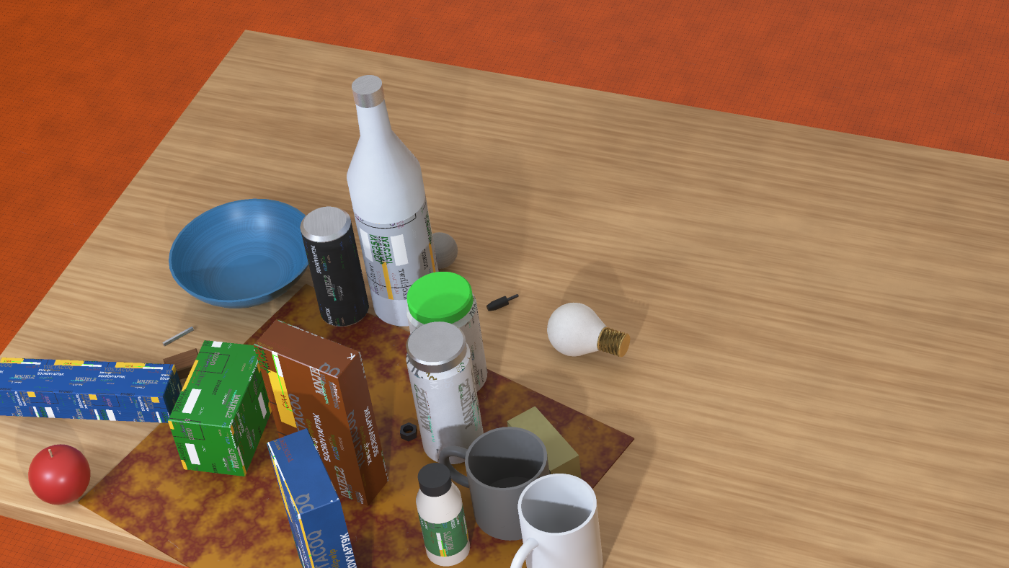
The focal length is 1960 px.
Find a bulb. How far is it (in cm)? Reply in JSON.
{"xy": [584, 332], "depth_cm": 200.0}
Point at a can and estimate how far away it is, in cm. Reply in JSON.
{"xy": [334, 266], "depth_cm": 203.2}
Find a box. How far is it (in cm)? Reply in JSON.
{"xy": [220, 410], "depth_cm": 192.7}
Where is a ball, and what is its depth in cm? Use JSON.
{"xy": [445, 249], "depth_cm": 212.4}
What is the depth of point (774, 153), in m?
2.231
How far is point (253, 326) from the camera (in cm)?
211.7
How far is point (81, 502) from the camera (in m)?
1.961
